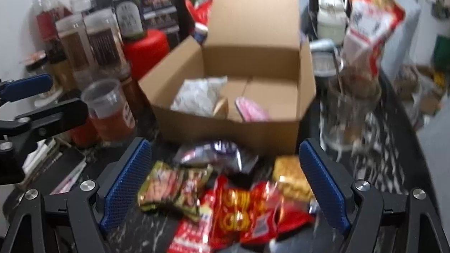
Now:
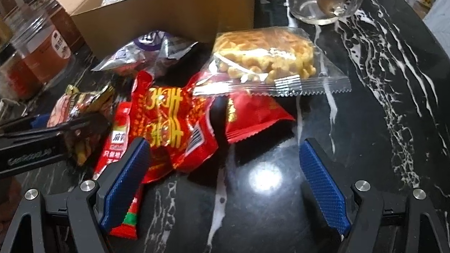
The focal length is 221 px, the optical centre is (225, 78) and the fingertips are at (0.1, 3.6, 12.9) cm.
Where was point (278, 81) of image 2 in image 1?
[311, 201]
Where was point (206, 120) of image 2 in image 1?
[272, 221]
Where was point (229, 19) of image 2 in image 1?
[282, 144]
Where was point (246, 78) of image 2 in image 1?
[294, 198]
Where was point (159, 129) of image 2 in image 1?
[236, 220]
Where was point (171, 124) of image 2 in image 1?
[244, 217]
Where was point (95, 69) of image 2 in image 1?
[175, 160]
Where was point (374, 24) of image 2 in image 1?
[380, 150]
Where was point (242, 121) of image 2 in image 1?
[287, 219]
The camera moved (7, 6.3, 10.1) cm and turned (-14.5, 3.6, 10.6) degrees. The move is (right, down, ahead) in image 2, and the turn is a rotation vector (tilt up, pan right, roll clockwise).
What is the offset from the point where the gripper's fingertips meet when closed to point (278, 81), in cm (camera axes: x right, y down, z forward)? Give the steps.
Match in image 1: (311, 201)
Lens distortion: too large to triangulate
Depth ≈ 14.4 cm
Right of the camera = (x - centre x) * depth / focal length = (278 - 225) * 14.4 / 221 = 3.5 cm
Down from the camera = (y - centre y) * depth / focal length = (81 - 78) * 14.4 / 221 = 0.2 cm
From the fingertips = (right, down, depth) - fingertips = (3.5, 0.2, 14.4) - (0.1, 3.6, 12.9) = (3.4, -3.4, 1.5) cm
Would the fingertips close on that exact spot? no
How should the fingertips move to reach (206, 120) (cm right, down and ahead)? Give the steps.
Match in image 1: (272, 221)
Lens distortion: too large to triangulate
Depth ≈ 12.6 cm
Right of the camera = (x - centre x) * depth / focal length = (206 - 225) * 12.6 / 221 = -1.1 cm
Down from the camera = (y - centre y) * depth / focal length = (120 - 78) * 12.6 / 221 = 2.4 cm
From the fingertips = (right, down, depth) - fingertips = (-1.1, 2.4, 12.6) - (0.1, 3.6, 12.9) = (-1.2, -1.2, -0.3) cm
Would the fingertips close on that exact spot? maybe
